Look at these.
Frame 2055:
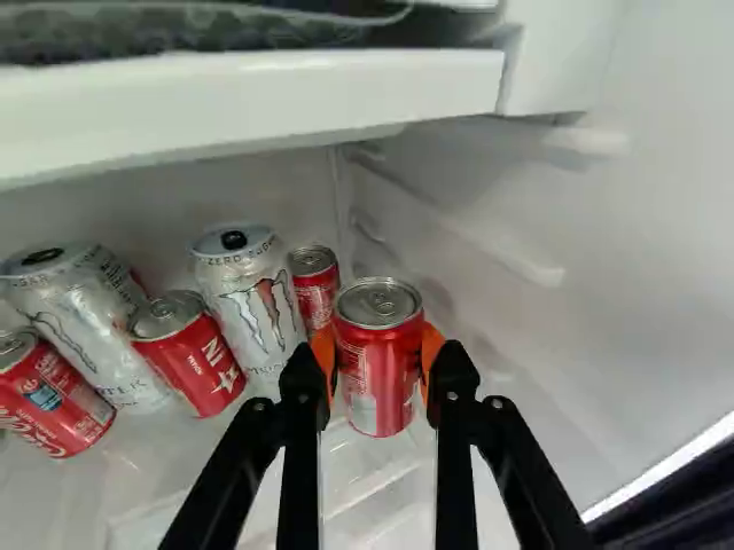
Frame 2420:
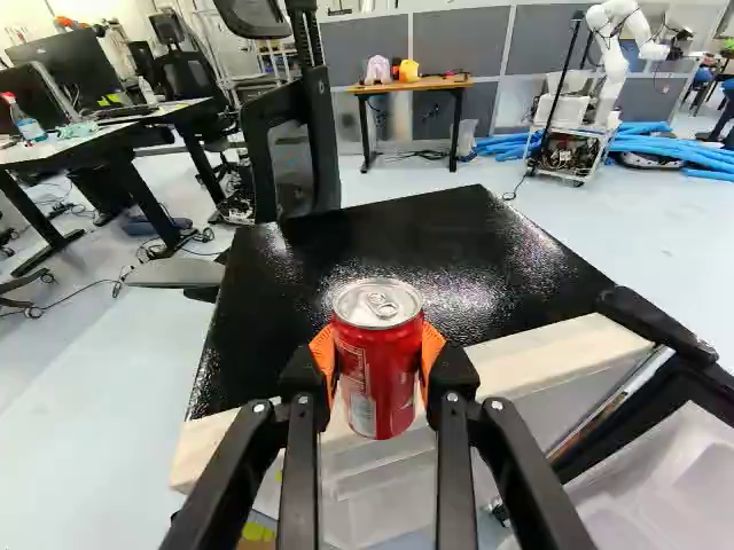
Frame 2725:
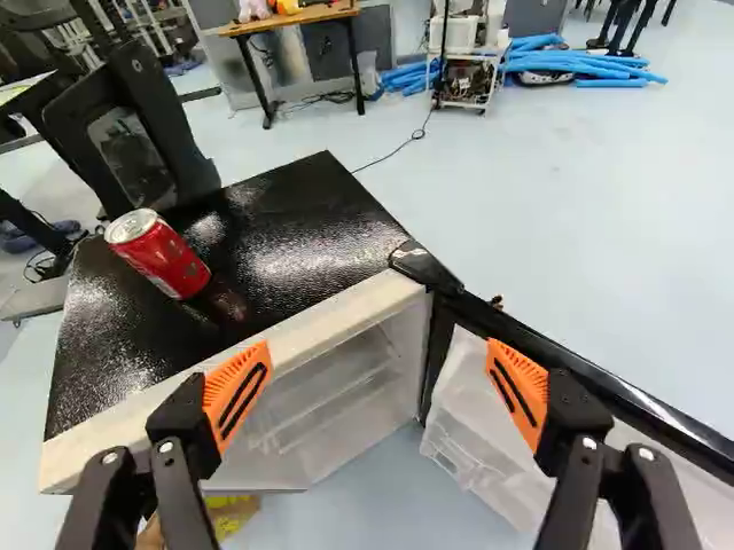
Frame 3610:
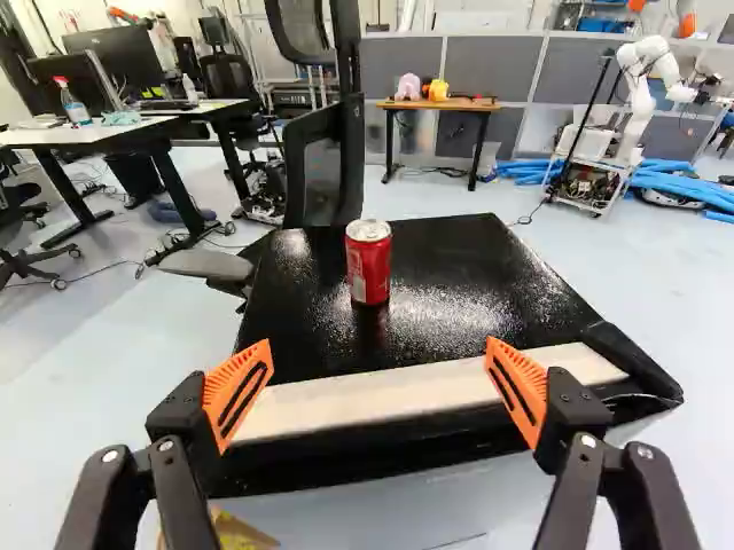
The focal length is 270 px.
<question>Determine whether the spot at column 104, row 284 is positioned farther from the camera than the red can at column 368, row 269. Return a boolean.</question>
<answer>True</answer>
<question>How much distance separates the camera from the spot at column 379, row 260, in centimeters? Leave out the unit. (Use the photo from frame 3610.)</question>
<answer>33.0</answer>
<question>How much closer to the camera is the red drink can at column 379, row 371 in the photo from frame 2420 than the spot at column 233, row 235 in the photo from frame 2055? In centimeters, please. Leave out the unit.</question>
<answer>3.5</answer>
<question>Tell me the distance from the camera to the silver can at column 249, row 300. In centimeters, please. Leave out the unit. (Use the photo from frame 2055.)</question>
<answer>19.3</answer>
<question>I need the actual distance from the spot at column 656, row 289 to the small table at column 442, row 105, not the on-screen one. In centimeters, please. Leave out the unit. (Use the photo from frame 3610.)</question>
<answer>200.4</answer>
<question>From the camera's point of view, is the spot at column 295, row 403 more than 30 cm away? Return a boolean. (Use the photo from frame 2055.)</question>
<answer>False</answer>
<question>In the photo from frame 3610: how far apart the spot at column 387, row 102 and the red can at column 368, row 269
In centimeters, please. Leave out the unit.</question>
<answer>267.8</answer>
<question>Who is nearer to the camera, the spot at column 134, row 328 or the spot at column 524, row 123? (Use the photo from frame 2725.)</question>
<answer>spot at column 134, row 328</answer>
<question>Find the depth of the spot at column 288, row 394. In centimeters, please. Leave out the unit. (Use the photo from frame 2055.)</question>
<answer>12.3</answer>
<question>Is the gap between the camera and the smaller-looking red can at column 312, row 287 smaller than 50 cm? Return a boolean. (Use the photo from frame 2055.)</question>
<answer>True</answer>
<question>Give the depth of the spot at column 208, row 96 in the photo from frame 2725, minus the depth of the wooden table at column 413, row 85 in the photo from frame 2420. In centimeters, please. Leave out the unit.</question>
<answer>94.1</answer>
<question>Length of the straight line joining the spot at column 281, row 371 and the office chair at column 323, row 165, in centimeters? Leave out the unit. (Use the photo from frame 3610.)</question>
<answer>51.3</answer>
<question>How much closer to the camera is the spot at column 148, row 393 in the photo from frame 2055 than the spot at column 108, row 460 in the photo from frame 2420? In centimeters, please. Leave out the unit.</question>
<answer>69.5</answer>
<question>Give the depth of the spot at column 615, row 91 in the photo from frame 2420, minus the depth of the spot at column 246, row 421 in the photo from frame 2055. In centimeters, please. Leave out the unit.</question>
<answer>182.6</answer>
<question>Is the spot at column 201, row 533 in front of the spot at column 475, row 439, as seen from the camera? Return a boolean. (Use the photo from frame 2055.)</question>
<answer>True</answer>
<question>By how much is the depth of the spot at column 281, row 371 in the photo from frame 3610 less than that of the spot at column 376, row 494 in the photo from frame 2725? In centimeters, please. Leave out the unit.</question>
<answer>53.9</answer>
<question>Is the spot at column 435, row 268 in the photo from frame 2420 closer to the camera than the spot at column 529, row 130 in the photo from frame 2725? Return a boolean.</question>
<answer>True</answer>
